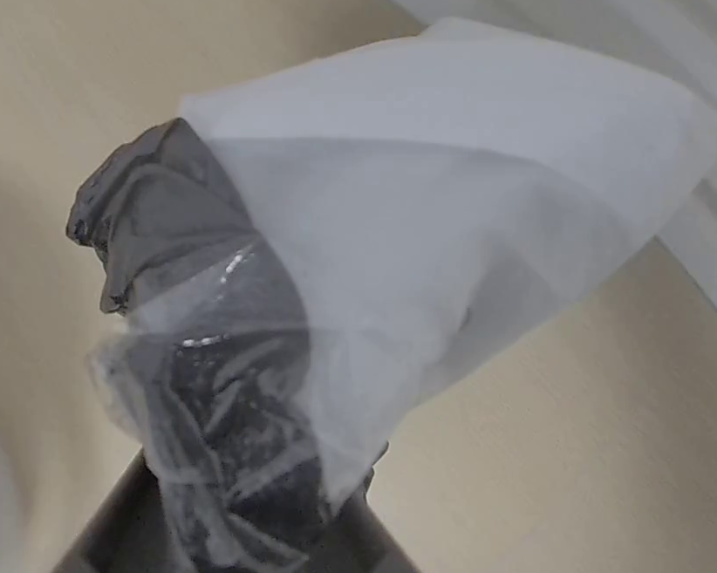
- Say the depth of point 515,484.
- ~290 mm
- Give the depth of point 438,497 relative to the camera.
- ~285 mm
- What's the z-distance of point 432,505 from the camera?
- ~284 mm
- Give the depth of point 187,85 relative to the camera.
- ~290 mm
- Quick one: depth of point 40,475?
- ~258 mm
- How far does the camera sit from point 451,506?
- ~285 mm
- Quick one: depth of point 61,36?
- ~280 mm
